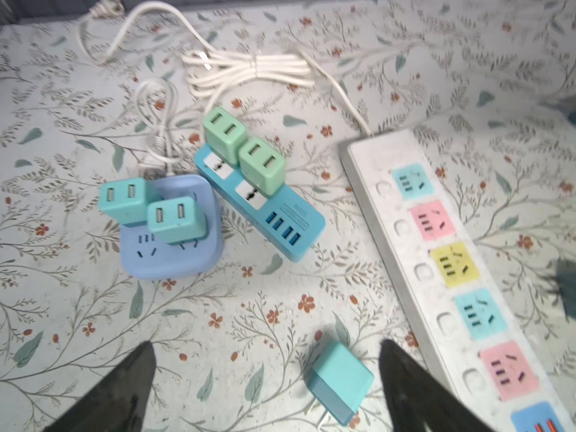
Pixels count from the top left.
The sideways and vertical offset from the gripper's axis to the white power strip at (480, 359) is 18.0 cm right and 10.2 cm down.
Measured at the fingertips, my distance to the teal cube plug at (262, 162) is 15.4 cm.
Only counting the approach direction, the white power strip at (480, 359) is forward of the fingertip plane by 6.7 cm.
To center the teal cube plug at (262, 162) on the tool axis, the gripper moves 0.1 cm left and 3.1 cm up.
